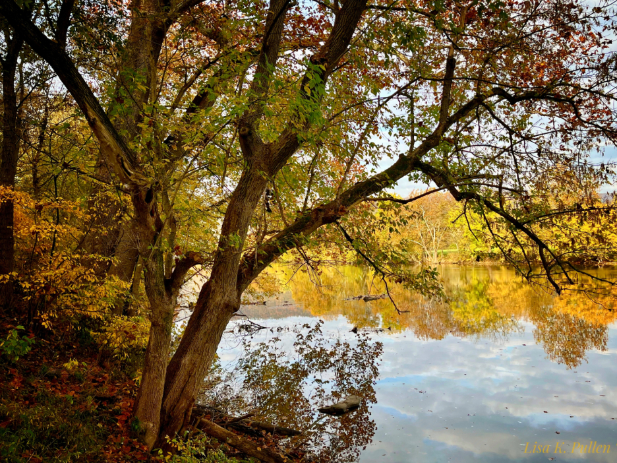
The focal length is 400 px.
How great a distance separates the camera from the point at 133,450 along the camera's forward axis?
14.2 ft

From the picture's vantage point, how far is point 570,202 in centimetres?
523

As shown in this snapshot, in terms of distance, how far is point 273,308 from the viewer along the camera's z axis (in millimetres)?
16842

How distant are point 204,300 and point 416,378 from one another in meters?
5.97

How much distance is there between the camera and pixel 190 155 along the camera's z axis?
209 inches

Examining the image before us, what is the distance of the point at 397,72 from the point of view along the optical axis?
262 inches

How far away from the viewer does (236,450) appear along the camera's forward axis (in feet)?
17.1

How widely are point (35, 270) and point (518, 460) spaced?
7.52 m

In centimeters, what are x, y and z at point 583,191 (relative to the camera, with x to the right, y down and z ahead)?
(348, -51, 503)

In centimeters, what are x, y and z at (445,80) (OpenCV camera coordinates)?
(169, -186, 491)

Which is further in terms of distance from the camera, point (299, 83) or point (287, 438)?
point (287, 438)

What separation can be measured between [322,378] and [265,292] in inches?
139

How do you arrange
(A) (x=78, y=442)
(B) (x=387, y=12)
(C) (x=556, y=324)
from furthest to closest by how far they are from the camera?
(C) (x=556, y=324) > (B) (x=387, y=12) > (A) (x=78, y=442)

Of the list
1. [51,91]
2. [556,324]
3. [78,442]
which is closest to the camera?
[78,442]

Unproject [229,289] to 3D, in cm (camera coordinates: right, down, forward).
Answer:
(-92, 68, 466)

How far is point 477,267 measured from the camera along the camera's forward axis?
33401mm

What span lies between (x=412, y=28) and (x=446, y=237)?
120ft

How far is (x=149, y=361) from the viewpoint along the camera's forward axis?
462 cm

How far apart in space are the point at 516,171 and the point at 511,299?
13.0 meters

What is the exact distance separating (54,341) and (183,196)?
330cm

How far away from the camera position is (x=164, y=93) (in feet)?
27.2

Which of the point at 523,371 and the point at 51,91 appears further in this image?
the point at 523,371
